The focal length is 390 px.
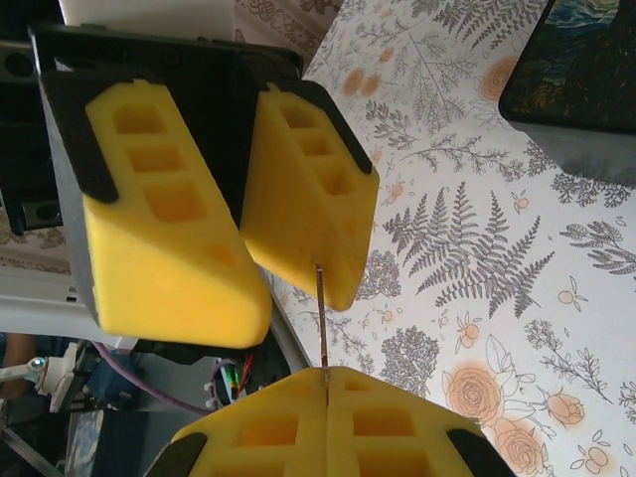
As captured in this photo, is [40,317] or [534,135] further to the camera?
[40,317]

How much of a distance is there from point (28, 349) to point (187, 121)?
139.6cm

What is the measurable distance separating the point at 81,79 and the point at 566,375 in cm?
27.2

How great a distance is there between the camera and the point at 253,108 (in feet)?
0.378

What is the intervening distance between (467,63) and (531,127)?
185 mm

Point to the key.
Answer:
[322,318]

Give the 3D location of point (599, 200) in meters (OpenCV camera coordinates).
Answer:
(0.175, -0.024, 0.241)

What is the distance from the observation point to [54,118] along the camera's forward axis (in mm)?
76

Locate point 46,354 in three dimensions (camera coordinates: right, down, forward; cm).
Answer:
(-87.1, 36.8, 121.6)

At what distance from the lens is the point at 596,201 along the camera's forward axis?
242mm

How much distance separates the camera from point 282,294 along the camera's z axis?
1.580 ft

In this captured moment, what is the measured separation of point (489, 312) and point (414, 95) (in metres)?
0.237

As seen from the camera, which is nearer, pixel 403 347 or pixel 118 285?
pixel 118 285

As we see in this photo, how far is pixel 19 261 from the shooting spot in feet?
1.979

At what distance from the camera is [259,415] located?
7.1 cm

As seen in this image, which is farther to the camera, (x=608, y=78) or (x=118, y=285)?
(x=608, y=78)

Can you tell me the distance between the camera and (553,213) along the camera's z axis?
0.260 meters

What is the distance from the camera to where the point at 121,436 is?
669 millimetres
